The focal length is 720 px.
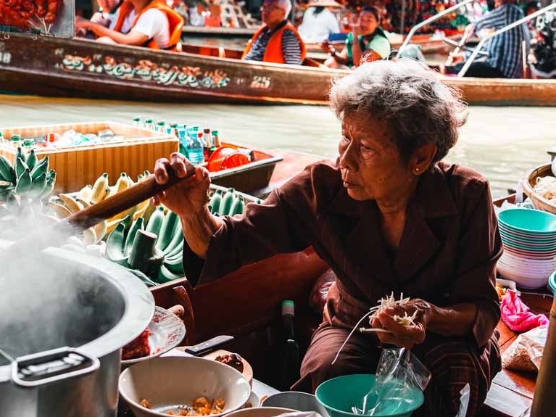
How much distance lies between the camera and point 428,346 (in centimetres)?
195

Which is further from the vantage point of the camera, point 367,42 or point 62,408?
point 367,42

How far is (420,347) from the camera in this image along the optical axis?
1.97 meters

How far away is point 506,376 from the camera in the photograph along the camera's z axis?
102 inches

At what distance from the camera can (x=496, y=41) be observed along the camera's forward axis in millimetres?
9674

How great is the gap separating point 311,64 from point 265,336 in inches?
267

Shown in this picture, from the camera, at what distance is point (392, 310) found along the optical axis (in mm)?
1678

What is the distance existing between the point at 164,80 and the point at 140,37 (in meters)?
0.63

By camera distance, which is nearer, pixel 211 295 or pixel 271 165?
pixel 211 295

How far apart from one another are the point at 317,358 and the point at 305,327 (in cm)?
73

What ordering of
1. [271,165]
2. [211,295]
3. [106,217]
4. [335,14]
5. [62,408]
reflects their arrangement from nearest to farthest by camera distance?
[62,408]
[106,217]
[211,295]
[271,165]
[335,14]

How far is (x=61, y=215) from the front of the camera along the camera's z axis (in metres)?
2.83

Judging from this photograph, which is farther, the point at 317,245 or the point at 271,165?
the point at 271,165

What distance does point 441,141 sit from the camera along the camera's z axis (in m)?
1.83

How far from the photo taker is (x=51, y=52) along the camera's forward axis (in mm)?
7694

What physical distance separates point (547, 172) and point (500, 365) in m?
3.01

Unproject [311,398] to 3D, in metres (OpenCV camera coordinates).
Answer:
(0.08, 0.46, 1.76)

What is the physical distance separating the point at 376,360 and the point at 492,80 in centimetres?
801

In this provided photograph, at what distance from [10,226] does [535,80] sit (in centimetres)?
877

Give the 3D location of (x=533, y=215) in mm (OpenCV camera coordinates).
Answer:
(1228, 35, 3440)

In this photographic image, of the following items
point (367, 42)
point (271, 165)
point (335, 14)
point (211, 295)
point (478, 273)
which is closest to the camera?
point (478, 273)

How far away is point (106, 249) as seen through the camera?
102 inches

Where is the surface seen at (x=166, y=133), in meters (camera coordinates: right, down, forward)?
(-0.66, -0.45, 4.32)
